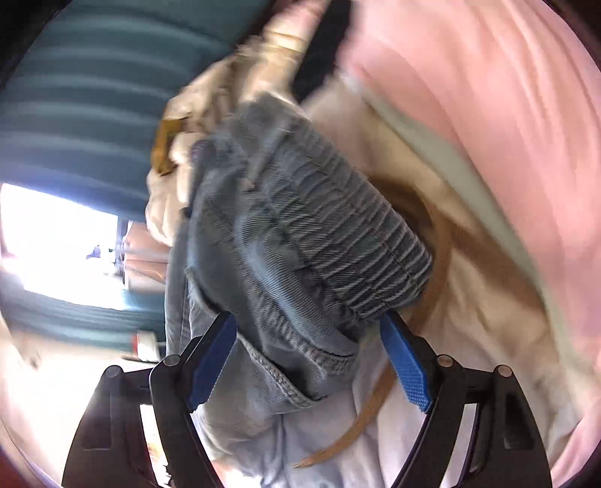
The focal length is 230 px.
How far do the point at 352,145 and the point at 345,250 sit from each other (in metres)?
0.104

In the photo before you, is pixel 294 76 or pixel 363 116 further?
pixel 294 76

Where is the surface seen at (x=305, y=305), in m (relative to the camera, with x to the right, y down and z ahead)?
(0.000, 0.025, 0.105)

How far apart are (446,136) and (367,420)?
0.196 m

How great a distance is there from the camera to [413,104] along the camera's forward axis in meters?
0.107

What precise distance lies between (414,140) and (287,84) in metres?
0.223

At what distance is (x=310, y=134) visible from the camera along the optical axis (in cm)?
10.7

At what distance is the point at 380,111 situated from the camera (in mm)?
133

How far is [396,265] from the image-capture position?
0.320 ft

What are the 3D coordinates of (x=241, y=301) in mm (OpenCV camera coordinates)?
(-43, 34, 148)

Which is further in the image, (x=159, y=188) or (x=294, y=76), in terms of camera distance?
(x=159, y=188)

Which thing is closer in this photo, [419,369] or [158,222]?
[419,369]

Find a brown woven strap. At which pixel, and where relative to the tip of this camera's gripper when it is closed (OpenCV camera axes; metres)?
(376, 398), offset (0.048, 0.064, 0.000)

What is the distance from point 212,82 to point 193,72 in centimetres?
50.9

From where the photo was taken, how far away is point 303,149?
0.106 metres

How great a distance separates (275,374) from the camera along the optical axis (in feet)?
0.444

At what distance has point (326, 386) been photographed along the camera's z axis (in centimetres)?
12.2

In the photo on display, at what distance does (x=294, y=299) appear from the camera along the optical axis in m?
0.106
